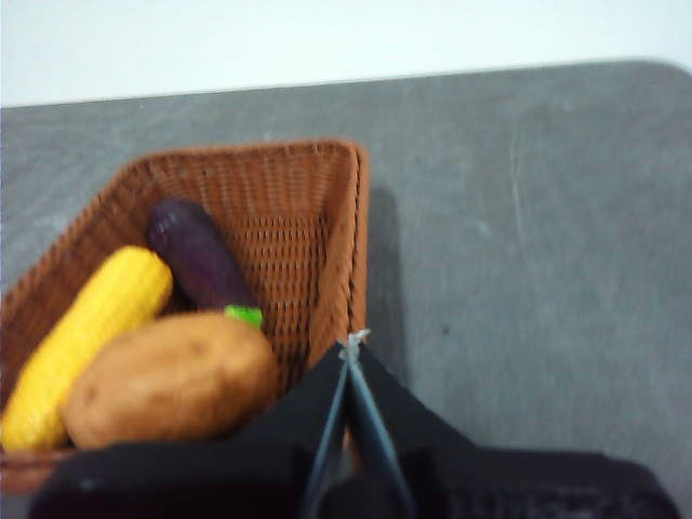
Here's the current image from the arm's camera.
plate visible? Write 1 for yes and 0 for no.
0
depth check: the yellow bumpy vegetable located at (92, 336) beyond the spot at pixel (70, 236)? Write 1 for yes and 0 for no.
0
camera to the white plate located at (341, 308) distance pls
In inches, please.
Not visible.
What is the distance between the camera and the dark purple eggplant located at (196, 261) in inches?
11.6
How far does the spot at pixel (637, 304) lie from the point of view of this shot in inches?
12.0
